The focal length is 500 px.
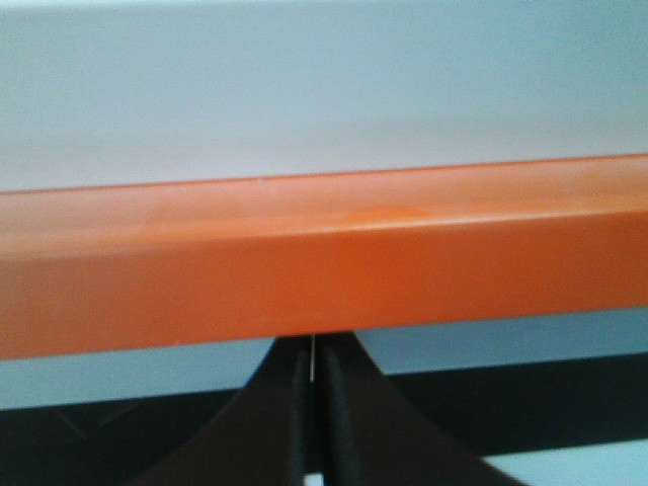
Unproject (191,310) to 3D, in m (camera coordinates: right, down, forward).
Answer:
(-0.021, 0.016, 0.088)

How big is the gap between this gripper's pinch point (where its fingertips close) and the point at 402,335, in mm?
43

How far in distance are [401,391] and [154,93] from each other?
0.419 ft

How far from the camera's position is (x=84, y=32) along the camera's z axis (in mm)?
91

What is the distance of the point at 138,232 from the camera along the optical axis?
8.7 centimetres

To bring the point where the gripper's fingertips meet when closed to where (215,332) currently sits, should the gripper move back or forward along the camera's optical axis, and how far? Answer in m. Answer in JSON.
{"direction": "back", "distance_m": 0.031}

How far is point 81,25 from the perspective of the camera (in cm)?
9.1

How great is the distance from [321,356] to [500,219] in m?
0.04

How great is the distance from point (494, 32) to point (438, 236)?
0.04 meters

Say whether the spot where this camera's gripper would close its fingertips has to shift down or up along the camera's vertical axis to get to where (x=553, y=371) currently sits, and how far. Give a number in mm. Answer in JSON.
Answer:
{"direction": "down", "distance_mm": 20}

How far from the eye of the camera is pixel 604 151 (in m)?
0.11

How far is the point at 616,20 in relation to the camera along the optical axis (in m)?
0.10

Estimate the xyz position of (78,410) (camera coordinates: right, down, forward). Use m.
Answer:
(-0.072, 0.059, 0.154)

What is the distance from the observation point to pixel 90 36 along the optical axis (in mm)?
92

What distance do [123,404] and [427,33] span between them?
13.6 cm

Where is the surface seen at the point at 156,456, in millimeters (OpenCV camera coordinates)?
(-56, 84, 179)

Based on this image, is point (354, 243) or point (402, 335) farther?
point (402, 335)

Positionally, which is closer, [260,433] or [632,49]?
[260,433]

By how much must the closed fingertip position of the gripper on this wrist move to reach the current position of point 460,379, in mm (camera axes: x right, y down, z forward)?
(47, 22, 42)

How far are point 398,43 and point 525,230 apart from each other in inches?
1.68

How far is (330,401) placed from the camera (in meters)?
0.09

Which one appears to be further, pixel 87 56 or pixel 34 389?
pixel 34 389

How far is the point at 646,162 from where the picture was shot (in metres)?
0.11

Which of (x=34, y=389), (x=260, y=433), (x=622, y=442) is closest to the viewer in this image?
(x=260, y=433)

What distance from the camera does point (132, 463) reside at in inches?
6.49

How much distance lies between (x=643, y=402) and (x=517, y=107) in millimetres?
130

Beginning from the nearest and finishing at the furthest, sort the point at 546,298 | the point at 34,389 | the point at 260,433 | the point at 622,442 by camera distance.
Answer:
the point at 260,433 → the point at 546,298 → the point at 34,389 → the point at 622,442
